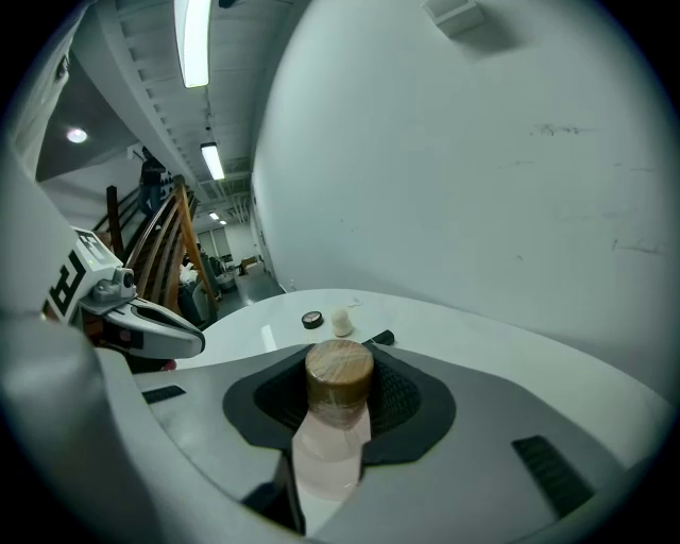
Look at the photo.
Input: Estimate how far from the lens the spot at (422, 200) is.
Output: About 29.6 cm
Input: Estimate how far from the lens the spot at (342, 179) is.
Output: About 48.8 cm
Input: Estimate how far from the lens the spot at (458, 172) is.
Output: About 21.7 cm
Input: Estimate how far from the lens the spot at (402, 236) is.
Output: About 37.1 cm
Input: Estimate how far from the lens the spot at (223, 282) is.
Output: About 336.3 cm
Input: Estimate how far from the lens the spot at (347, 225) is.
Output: About 54.6 cm
